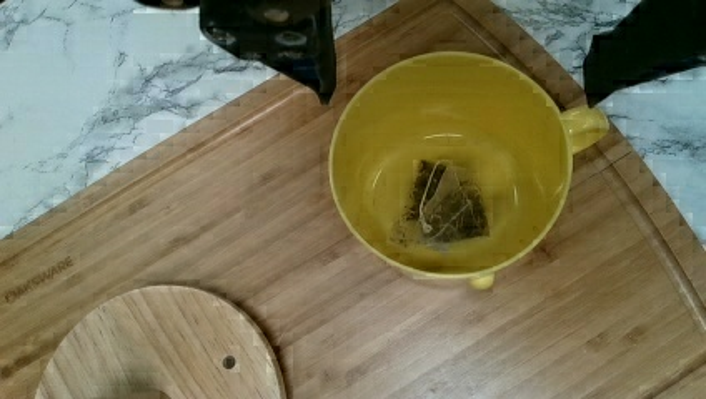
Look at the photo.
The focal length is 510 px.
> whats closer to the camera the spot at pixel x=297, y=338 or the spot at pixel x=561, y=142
the spot at pixel x=561, y=142
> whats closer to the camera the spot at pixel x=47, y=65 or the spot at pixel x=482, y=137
the spot at pixel x=482, y=137
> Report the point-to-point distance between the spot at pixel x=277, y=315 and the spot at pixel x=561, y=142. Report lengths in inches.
7.2 in
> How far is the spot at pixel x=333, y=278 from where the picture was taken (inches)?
12.0 in
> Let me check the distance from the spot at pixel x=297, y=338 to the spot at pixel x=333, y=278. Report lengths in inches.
1.6 in
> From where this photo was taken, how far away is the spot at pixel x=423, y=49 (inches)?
13.4 in
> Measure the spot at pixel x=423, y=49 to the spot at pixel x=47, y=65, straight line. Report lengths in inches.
11.5 in
